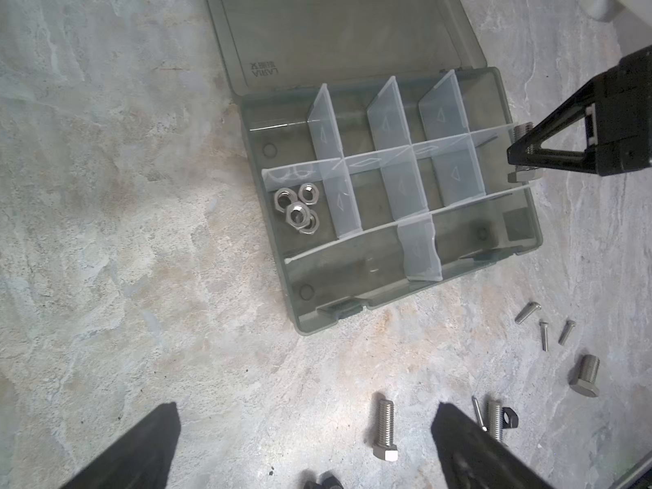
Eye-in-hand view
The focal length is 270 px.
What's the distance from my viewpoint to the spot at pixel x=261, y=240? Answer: The camera is 27.2 cm from the spot at pixel x=261, y=240.
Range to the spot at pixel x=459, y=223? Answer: Roughly 35.7 cm.
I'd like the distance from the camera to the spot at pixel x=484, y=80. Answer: Depth: 34.0 cm.
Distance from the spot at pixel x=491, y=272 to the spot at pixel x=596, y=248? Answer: Estimated: 20.8 cm.
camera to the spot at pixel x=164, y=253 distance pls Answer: Around 24.1 cm.
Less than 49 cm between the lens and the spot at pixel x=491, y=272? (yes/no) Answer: Yes
